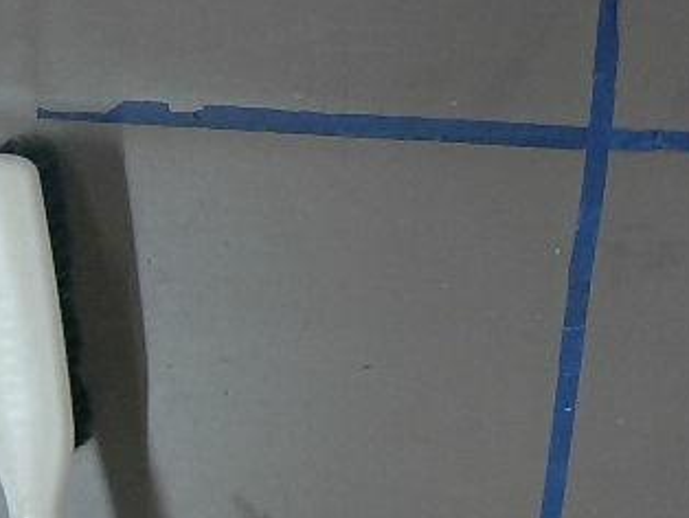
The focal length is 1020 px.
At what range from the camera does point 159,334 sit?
49.9 cm

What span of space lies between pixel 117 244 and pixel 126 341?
48mm

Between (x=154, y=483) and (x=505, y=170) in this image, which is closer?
(x=505, y=170)

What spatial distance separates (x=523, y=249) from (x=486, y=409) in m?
0.079

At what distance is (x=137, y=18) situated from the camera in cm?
48.2

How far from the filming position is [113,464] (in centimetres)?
50.9

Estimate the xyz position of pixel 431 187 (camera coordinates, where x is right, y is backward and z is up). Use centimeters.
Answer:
(4.0, -47.9, 3.3)

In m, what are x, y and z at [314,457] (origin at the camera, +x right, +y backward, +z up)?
(-0.015, -0.500, -0.098)

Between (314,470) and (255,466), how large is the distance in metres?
0.030

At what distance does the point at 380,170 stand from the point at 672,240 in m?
0.138

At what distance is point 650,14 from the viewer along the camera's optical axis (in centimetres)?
46.2

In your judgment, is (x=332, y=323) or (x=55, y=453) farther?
(x=332, y=323)

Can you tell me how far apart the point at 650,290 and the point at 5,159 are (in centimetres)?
29.7

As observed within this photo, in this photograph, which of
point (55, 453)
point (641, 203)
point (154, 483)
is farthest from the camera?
point (154, 483)

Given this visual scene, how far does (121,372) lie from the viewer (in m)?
0.503

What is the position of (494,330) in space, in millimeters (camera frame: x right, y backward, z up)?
(71, -484, -34)

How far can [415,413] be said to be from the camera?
0.493m

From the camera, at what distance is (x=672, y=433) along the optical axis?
0.483 m

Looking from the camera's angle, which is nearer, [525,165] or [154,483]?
[525,165]

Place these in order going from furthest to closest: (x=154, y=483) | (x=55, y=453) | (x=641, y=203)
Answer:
(x=154, y=483), (x=641, y=203), (x=55, y=453)

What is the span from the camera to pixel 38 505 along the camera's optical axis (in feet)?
1.437

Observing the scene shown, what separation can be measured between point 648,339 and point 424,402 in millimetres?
109

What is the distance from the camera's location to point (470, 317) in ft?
1.589
